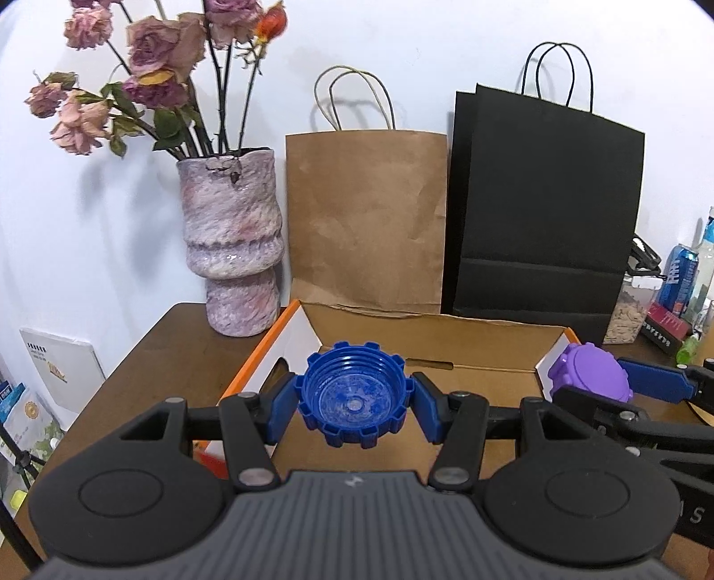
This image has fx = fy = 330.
Prompt: Answer down or up: on screen, which way is the brown paper bag @ (366, 219) from the blue ridged cap @ (356, 395)?
Response: Up.

Prompt: Up or down: where is the black paper bag @ (542, 214) in the image relative to the blue ridged cap @ (356, 395)?
Response: Up.

Prompt: To get to the open cardboard box @ (429, 333), which way along the depth axis does the blue ridged cap @ (356, 395) move, closer to the camera or farther from it?
Response: Farther.

Prompt: Consider the black paper bag @ (542, 214). Is the blue ridged cap @ (356, 395) to its right or its left in the image?
Response: Left.

